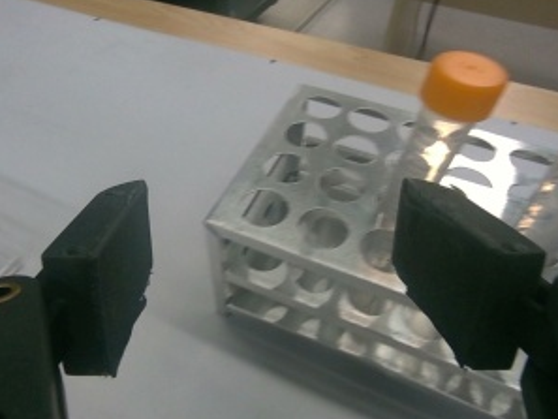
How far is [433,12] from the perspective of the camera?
4.427ft

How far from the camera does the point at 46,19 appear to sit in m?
0.403

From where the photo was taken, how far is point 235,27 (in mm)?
453

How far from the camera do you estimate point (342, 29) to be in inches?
79.03

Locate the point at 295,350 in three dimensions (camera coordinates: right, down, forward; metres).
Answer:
(0.008, 0.067, 0.194)

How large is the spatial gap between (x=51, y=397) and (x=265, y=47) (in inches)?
16.64

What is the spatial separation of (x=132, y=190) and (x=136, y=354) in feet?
0.409

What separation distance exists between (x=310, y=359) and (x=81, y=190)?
174mm

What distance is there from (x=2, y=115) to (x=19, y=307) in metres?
0.304

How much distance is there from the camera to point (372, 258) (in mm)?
144

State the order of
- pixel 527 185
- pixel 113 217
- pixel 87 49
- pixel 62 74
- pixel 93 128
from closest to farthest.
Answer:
pixel 113 217 < pixel 527 185 < pixel 93 128 < pixel 62 74 < pixel 87 49

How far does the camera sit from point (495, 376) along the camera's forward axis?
144mm

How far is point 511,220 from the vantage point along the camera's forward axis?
0.509 feet

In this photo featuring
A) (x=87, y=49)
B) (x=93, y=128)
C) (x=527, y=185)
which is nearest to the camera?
(x=527, y=185)

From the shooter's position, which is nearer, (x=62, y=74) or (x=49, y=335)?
(x=49, y=335)

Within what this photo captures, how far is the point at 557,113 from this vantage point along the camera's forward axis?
372 millimetres

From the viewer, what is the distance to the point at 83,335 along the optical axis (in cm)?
7.0

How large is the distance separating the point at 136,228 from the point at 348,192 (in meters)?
0.097

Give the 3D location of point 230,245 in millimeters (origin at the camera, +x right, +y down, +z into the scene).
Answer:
(-19, 14, 158)

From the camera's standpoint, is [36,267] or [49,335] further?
[36,267]

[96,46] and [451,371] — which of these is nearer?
[451,371]

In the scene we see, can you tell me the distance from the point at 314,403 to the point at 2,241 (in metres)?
0.191

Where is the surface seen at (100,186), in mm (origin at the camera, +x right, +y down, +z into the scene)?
(-115, -15, 255)
